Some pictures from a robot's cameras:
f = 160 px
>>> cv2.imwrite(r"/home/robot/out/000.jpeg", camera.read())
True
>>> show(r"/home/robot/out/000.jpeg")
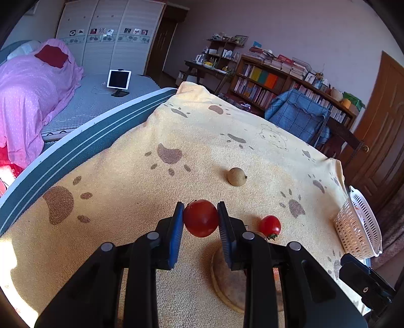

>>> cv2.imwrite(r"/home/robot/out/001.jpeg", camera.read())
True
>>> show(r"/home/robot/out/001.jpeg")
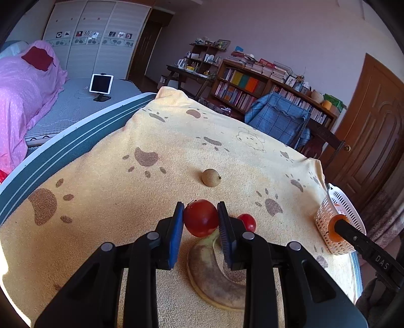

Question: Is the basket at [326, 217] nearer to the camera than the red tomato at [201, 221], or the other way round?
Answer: the red tomato

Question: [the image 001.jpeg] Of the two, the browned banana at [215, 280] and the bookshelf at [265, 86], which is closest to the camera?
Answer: the browned banana

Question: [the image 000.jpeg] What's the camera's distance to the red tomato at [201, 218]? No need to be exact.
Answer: about 108mm

